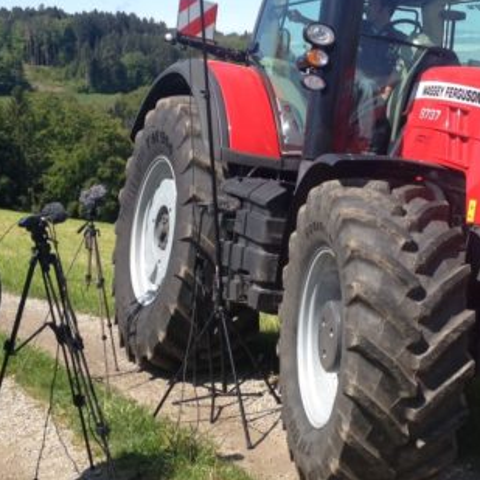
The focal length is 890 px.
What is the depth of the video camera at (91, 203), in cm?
661.7
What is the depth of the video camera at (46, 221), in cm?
484.4
